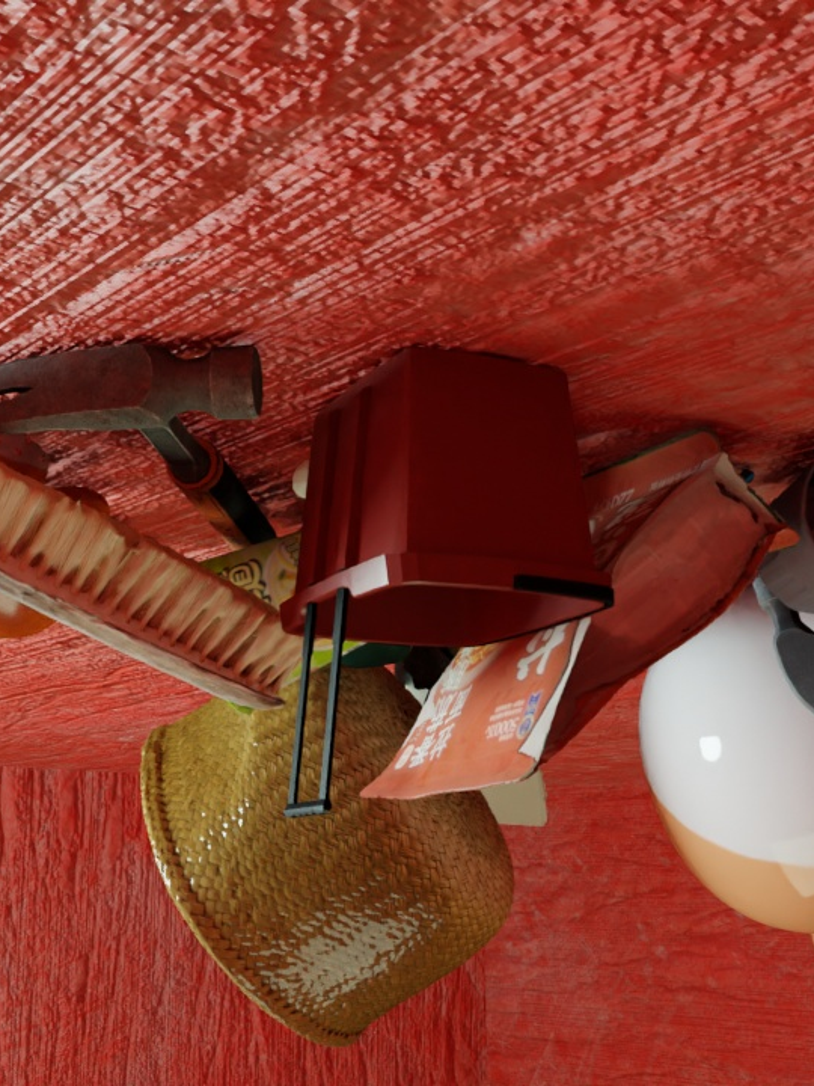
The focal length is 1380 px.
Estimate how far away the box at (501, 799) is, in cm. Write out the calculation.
Endpoints: (401, 665), (511, 825)
True span ≈ 17.9 cm
Span in pixels = √((511 − 401)² + (825 − 665)²) = 194 px
Distance from the camera = focal length × true span / span in pixels = 1380 × 17.9 / 194 = 127.3 cm
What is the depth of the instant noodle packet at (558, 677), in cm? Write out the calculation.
Endpoints: (364, 797), (738, 469)
True span ≈ 26.2 cm
Span in pixels = √((738 − 364)² + (797 − 469)²) = 497 px
Distance from the camera = focal length × true span / span in pixels = 1380 × 26.2 / 497 = 72.7 cm
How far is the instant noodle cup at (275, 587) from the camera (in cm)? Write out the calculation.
Endpoints: (202, 562), (364, 649)
True span ≈ 10.8 cm
Span in pixels = √((364 − 202)² + (649 − 562)²) = 184 px
Distance from the camera = focal length × true span / span in pixels = 1380 × 10.8 / 184 = 81.0 cm
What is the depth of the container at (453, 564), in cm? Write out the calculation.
Endpoints: (329, 403), (326, 811)
True span ≈ 18.8 cm
Span in pixels = √((329 − 326)² + (811 − 403)²) = 408 px
Distance from the camera = focal length × true span / span in pixels = 1380 × 18.8 / 408 = 63.6 cm
